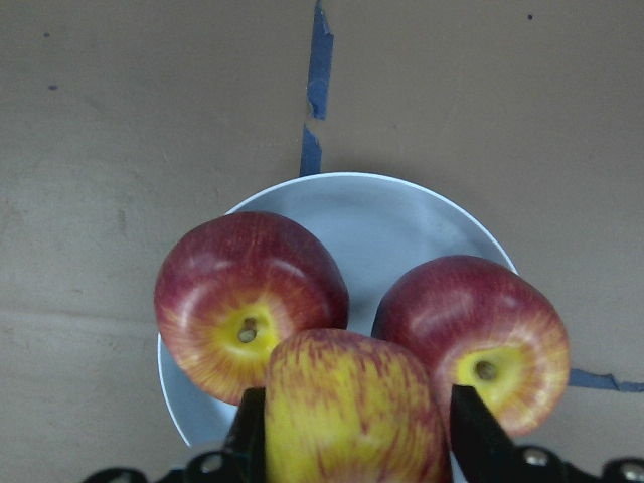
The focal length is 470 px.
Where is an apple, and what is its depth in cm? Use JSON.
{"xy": [247, 281], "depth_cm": 16.7}
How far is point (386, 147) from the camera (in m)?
0.226
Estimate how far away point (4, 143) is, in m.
0.230
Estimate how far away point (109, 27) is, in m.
0.219
